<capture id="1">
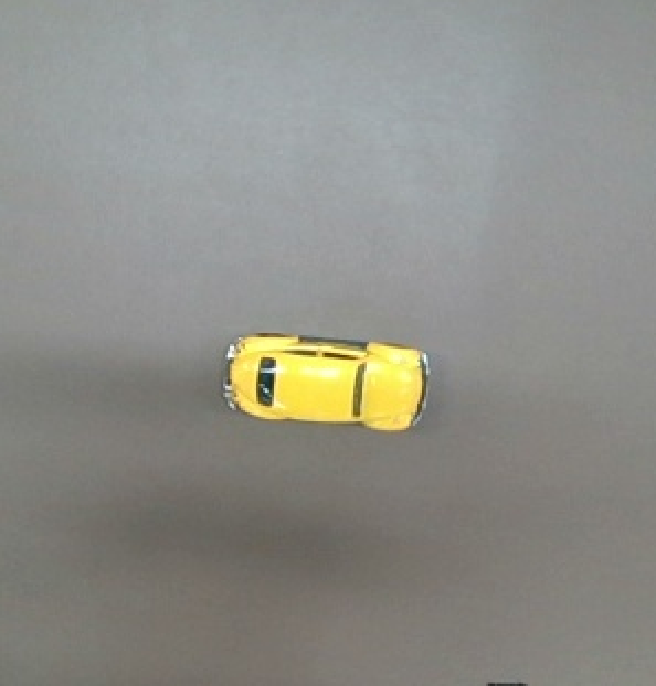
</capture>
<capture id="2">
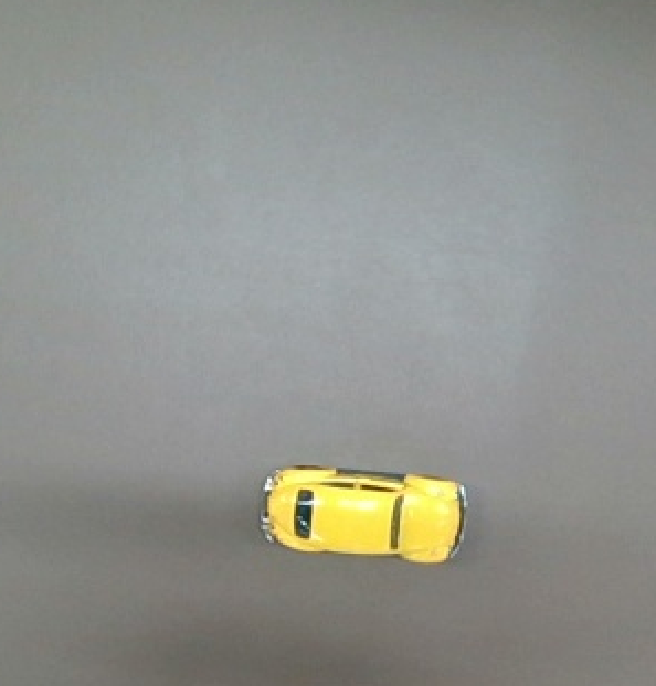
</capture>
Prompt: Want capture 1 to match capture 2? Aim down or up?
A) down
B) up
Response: B

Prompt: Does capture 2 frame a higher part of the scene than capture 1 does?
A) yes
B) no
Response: A

